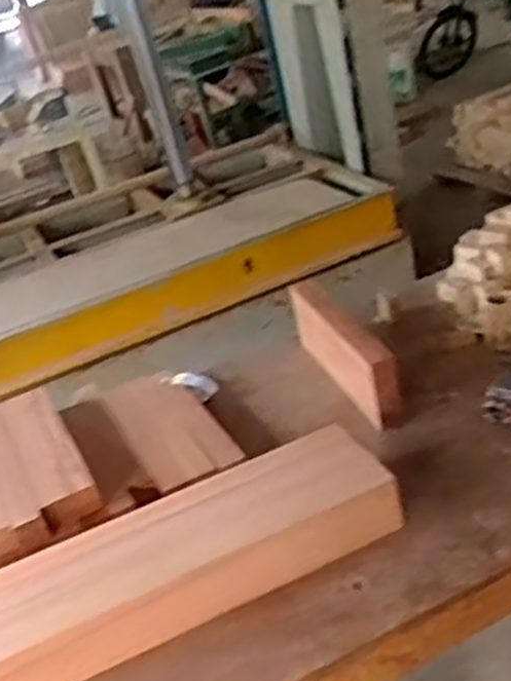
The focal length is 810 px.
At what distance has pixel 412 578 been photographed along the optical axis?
39.25 inches

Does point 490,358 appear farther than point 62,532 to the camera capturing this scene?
Yes

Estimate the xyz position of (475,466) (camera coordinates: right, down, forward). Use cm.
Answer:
(33.0, 18.9, 119.2)

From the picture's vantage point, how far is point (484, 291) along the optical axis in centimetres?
137.8

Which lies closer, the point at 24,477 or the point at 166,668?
the point at 166,668

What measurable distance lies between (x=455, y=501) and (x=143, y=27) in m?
1.838

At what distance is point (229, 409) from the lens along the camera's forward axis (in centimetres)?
146.7

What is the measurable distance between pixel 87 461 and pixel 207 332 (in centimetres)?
128.1

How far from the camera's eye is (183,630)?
0.985m

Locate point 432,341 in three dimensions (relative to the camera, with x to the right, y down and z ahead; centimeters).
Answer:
(31.5, 0.3, 144.4)

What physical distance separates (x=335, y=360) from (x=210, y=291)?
121.0cm

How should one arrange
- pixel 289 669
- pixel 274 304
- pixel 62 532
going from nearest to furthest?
pixel 289 669 → pixel 62 532 → pixel 274 304

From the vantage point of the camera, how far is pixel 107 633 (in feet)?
3.292

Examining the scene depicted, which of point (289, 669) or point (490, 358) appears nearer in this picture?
point (289, 669)

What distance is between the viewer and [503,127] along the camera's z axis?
2524 mm

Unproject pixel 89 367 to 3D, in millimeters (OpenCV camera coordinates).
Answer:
(-486, 82, 2421)

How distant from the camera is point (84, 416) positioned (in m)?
1.379

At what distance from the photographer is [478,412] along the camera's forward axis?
120.5 cm

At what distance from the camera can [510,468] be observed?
3.608 ft

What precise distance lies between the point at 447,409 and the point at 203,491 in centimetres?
40.7

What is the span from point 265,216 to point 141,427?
1.193 meters

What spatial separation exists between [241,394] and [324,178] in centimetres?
117.2

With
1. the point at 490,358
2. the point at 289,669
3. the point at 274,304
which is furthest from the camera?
the point at 274,304
